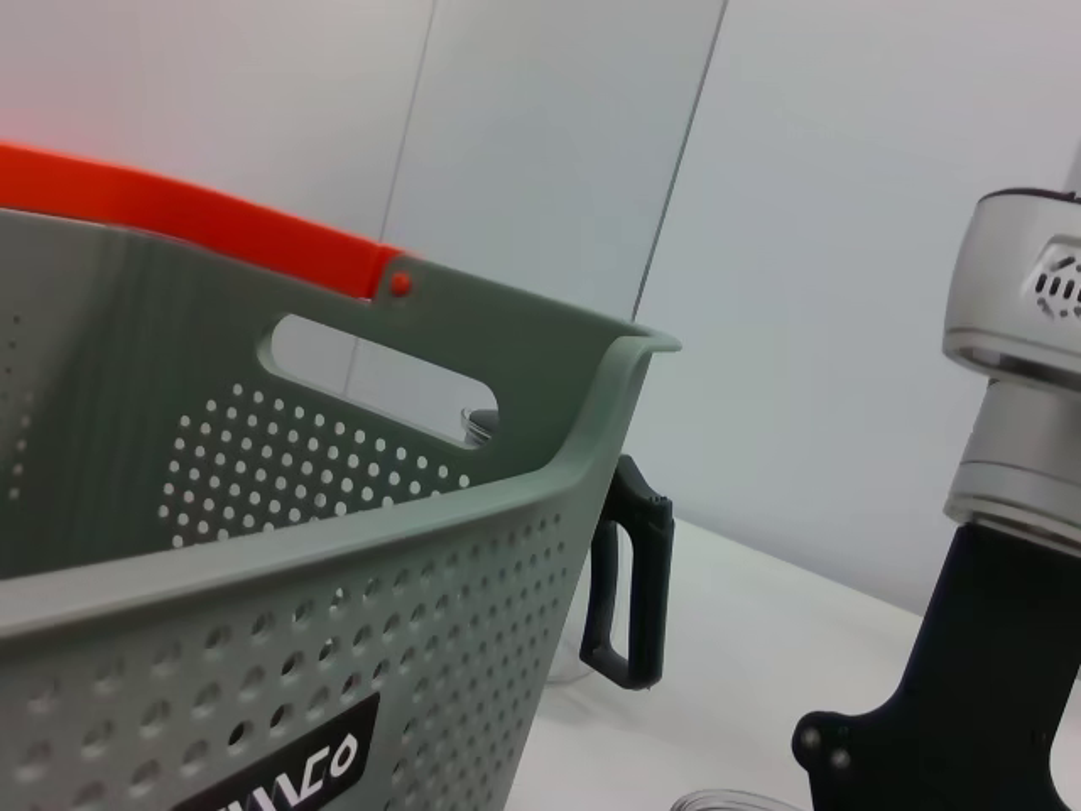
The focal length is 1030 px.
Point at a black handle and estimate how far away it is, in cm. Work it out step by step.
Pixel: (635, 507)
Opposite edges: (619, 684), (636, 467)
Apparent size = sqrt((636 - 619)^2 + (684 - 467)^2) = 218 px
Actual size: about 10.4 cm
Distance = focal length * actual size / apparent size = 1030 * 10.4 / 218 = 49.1 cm
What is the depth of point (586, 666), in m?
0.537
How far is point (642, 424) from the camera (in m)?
0.950
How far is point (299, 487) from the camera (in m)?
0.417
